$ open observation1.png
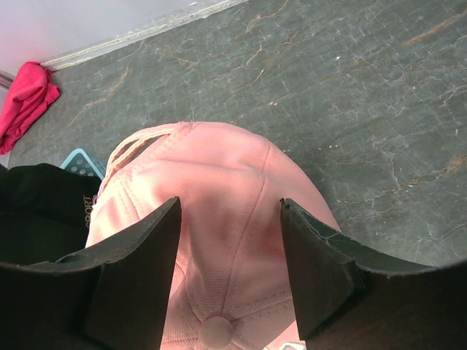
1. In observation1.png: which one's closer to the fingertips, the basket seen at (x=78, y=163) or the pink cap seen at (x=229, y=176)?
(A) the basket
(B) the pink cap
B
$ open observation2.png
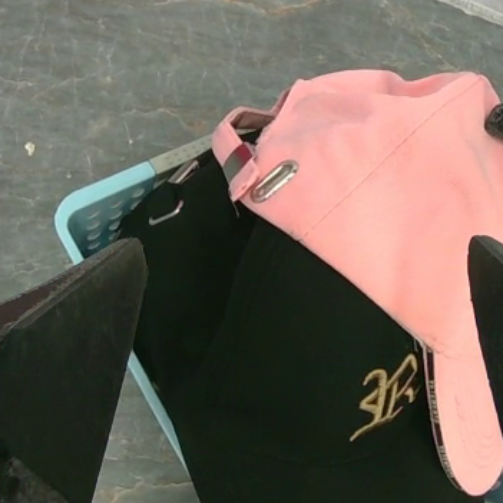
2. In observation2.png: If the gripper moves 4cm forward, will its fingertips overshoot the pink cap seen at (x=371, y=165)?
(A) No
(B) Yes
A
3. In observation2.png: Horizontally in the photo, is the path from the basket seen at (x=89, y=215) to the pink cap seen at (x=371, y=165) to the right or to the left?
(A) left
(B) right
B
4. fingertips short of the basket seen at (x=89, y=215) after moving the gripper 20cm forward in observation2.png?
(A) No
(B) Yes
A
